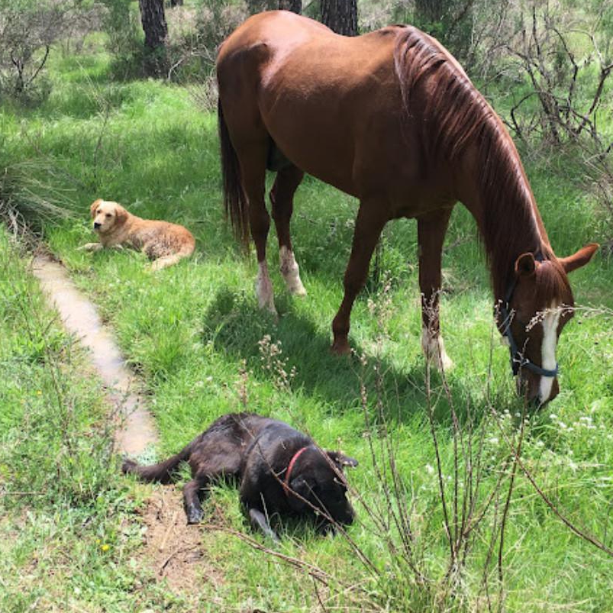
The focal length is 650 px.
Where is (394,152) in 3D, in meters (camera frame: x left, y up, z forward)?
(-0.51, 0.90, 3.75)

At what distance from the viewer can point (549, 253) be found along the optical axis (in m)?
3.20

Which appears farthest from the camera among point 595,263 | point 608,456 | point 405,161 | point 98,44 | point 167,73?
point 98,44

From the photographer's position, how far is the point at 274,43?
4.86 m

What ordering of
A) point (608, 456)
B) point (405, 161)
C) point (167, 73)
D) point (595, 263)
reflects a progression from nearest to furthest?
point (608, 456) → point (405, 161) → point (595, 263) → point (167, 73)

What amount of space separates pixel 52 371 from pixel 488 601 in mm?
2270

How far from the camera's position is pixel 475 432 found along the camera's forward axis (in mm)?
3397

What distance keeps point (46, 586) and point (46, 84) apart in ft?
36.4

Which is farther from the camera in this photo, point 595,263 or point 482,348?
point 595,263

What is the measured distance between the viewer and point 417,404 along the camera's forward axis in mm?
3721

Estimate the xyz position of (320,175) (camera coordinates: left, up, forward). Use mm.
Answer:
(-97, 920, 4533)

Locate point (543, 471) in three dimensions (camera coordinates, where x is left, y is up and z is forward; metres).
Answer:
(-1.12, -0.78, 3.07)

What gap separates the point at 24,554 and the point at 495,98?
770cm

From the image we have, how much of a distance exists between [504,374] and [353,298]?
1119 mm

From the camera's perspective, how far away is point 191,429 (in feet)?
11.7

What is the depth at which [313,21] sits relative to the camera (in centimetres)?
535

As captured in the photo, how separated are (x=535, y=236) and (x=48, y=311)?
331 cm

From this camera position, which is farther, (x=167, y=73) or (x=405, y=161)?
(x=167, y=73)

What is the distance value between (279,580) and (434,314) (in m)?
1.49

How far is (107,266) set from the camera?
18.4 ft

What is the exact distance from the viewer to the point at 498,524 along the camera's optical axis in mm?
2706

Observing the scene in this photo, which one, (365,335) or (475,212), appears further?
(365,335)

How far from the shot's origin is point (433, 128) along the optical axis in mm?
3628
